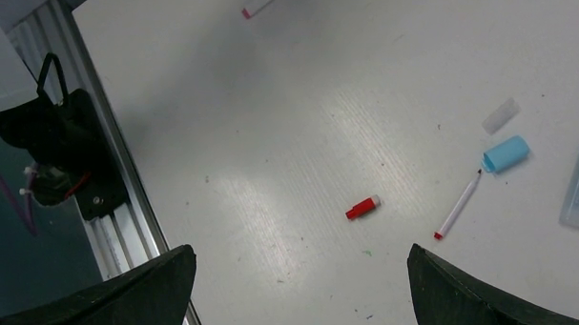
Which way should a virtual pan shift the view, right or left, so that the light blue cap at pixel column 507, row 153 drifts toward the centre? right
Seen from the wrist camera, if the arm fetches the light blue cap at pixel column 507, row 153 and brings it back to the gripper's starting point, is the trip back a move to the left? yes
